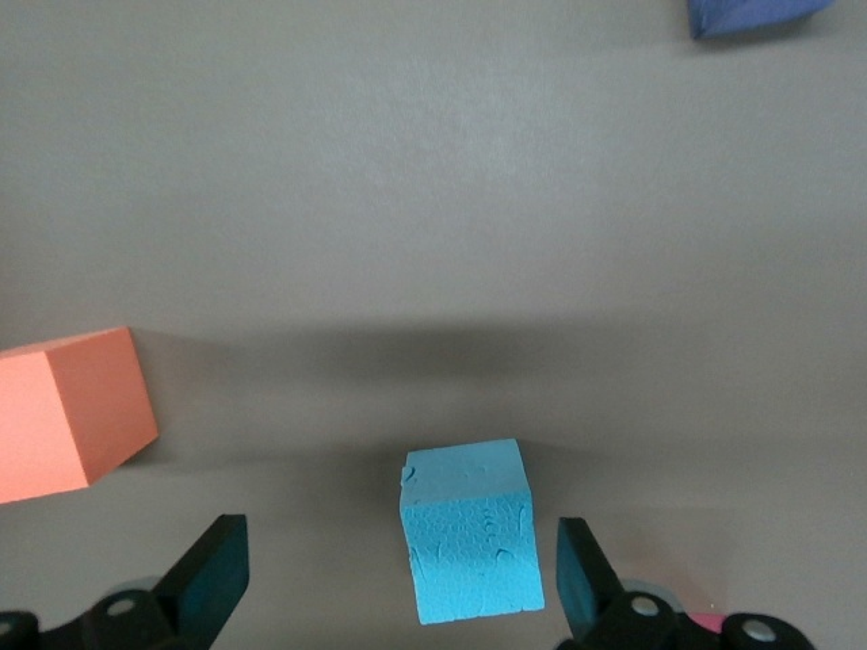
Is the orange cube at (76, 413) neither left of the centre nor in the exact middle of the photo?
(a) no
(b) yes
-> a
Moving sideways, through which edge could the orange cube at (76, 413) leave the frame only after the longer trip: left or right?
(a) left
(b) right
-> b
